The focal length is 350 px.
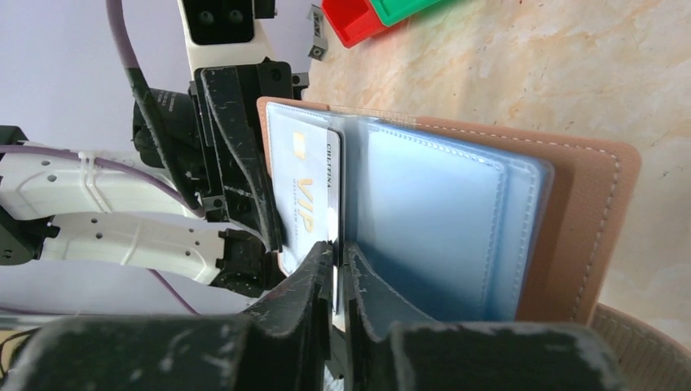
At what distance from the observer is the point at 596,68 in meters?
0.213

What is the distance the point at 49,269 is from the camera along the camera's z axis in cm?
69.4

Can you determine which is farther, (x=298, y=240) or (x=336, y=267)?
(x=298, y=240)

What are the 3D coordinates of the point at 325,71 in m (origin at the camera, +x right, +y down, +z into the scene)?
(-0.039, -0.244, 0.678)

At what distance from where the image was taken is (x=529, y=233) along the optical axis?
7.8 cm

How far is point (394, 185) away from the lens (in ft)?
0.380

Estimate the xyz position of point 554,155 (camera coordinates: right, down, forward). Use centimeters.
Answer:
(4.8, -1.0, 8.0)

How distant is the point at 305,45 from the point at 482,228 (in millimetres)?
812

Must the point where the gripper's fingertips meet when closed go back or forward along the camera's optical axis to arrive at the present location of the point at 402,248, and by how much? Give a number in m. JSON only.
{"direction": "back", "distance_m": 0.031}

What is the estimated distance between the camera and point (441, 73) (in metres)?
0.351

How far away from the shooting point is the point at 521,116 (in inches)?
10.11

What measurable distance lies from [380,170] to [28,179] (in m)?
0.365

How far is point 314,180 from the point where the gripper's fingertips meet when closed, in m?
0.029

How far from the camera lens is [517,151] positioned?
0.289ft

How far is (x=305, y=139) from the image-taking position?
0.148 metres

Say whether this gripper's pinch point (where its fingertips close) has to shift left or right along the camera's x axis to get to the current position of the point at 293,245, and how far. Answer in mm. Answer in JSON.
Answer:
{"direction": "left", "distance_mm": 22}

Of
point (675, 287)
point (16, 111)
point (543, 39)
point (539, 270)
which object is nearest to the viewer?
point (539, 270)

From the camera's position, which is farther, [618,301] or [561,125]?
[561,125]

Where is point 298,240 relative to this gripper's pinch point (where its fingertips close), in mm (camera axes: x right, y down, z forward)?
(-19, 0, 24)

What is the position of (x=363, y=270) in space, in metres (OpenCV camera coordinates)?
(0.005, 0.022, 0.106)

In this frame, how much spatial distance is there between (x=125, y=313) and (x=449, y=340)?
907 millimetres

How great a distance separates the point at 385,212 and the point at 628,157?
0.226 ft

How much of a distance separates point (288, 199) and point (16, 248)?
36.3cm

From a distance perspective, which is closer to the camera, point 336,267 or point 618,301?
point 336,267

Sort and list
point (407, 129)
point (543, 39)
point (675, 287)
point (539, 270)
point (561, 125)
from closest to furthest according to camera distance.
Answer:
1. point (539, 270)
2. point (407, 129)
3. point (675, 287)
4. point (561, 125)
5. point (543, 39)

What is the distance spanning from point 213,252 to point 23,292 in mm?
507

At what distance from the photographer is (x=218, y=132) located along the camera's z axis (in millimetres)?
224
